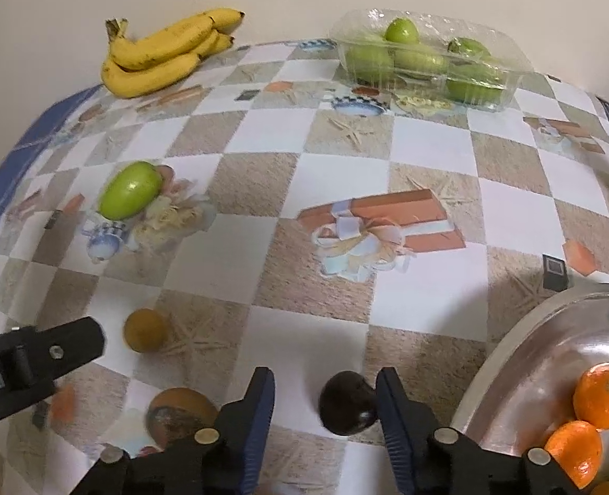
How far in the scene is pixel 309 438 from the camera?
13.5 centimetres

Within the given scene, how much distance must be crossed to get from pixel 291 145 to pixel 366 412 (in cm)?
20.0

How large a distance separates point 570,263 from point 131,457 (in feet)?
0.99

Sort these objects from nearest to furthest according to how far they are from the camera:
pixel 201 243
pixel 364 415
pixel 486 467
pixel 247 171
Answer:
1. pixel 486 467
2. pixel 364 415
3. pixel 201 243
4. pixel 247 171

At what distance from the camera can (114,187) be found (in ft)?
0.71

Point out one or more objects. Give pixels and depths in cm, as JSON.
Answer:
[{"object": "metal bowl", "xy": [580, 317], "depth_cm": 12.2}, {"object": "dark fruit", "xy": [347, 408], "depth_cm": 12.2}]

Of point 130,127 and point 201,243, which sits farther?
point 130,127

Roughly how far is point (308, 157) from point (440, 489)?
0.727 feet

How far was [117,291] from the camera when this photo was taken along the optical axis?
20.1 centimetres

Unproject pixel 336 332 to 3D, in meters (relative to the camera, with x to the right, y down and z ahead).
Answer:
(0.017, 0.044, 0.163)

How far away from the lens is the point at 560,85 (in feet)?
0.92

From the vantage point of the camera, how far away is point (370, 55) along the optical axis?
260 millimetres

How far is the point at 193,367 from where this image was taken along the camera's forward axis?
0.537 feet

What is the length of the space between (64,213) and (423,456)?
14.19 inches

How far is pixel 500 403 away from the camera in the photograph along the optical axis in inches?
4.71

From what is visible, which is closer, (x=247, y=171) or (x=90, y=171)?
(x=247, y=171)

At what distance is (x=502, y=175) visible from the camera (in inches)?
8.12

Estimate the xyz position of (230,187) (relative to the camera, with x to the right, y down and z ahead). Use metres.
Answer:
(-0.055, -0.046, 0.232)
